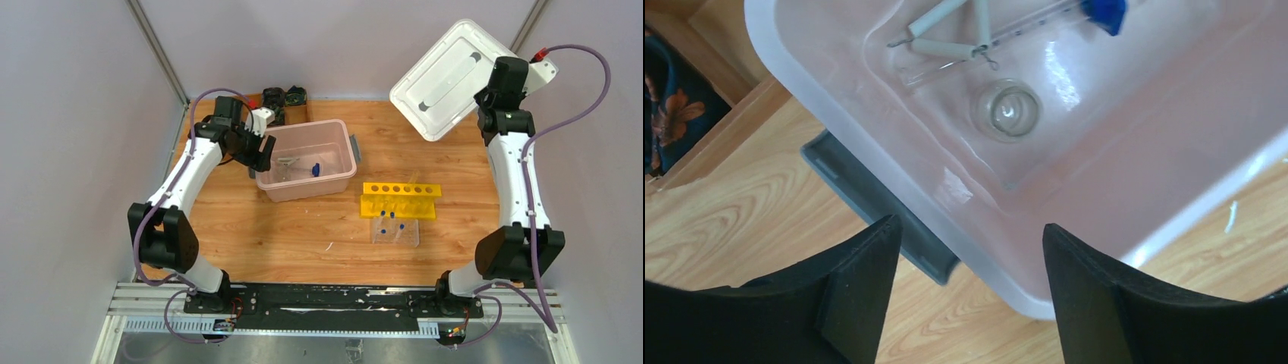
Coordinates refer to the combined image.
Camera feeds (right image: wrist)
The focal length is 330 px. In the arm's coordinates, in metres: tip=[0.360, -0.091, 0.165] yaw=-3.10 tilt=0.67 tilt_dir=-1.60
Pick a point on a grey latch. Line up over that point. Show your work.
Grey latch: at (872, 203)
Where the gripper would land: (969, 218)
Offset right in the image ≈ -0.049 m
Offset up in the image ≈ 0.005 m
Image right, in the arm's axes = (cos(yaw), sin(yaw)) = (cos(-3.10), sin(-3.10)) = (-0.999, -0.042)
Image up, in the arm's axes = (-sin(yaw), cos(yaw)) = (0.042, -0.999)
Move = offset right · image right + offset up · image up = -0.049 · (-0.999, -0.042) + 0.005 · (0.042, -0.999) = (0.049, -0.003) m
New position = tip + move = (0.360, -0.091) + (0.049, -0.003) = (0.409, -0.094) m
Distance to move = √(0.049² + (-0.003)²) = 0.049 m
Lined up before the move (within 0.02 m)? 0.049 ≥ 0.02, so no
